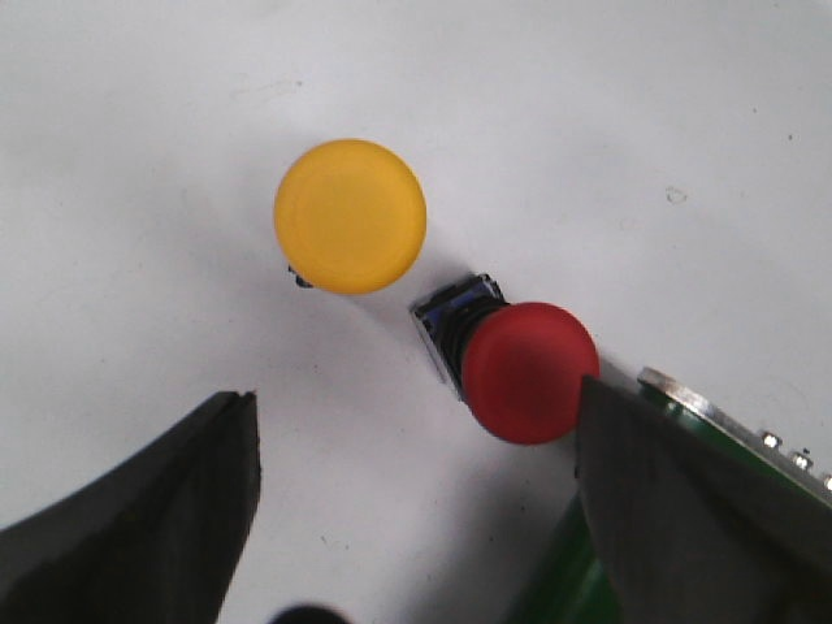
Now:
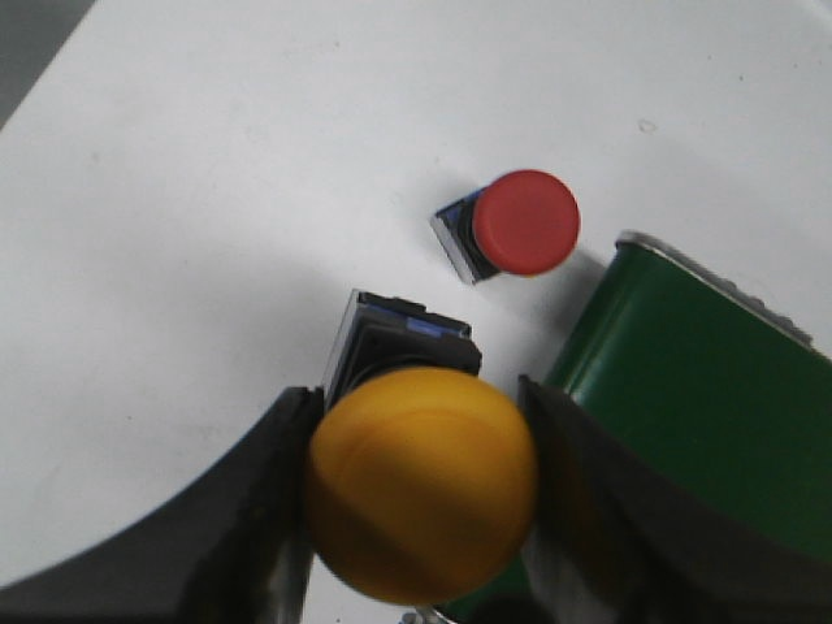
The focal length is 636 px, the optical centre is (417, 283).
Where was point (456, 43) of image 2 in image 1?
[450, 89]
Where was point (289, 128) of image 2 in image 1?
[235, 195]
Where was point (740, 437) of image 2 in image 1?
out of view
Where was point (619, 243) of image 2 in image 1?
[643, 381]
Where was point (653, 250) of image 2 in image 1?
[685, 405]
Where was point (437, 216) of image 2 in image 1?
[417, 313]
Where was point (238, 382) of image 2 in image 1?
hidden
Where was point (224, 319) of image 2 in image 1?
[150, 433]
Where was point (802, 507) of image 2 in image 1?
out of view
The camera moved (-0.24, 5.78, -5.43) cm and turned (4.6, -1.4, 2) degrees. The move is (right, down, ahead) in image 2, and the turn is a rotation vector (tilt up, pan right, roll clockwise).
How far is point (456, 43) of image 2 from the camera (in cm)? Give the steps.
Match in image 1: (450, 89)
Lens distortion: small
Without the rotation = (450, 89) rotated by (-4.6, 1.4, -2) degrees = (459, 142)
Disparity in y = 142 - 43 = 99 px
Pixels from centre = 142 - 283 = -141 px
Depth = (focal length * move down - pixels from centre * move ahead) / disparity = (636 * 5.78 - (-141) * (-5.43)) / 99 = (3676.08 - 765.63) / 99 = 2910.45 / 99 = 29.4 cm
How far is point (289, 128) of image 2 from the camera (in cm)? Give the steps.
Match in image 1: (235, 195)
Lens distortion: small
Without the rotation = (235, 195) rotated by (-4.6, 1.4, -2) degrees = (251, 253)
Disparity in y = 253 - 128 = 125 px
Pixels from centre = 253 - 283 = -30 px
Depth = (focal length * move down - pixels from centre * move ahead) / disparity = (636 * 5.78 - (-30) * (-5.43)) / 125 = (3676.08 - 162.9) / 125 = 3513.18 / 125 = 28.1 cm
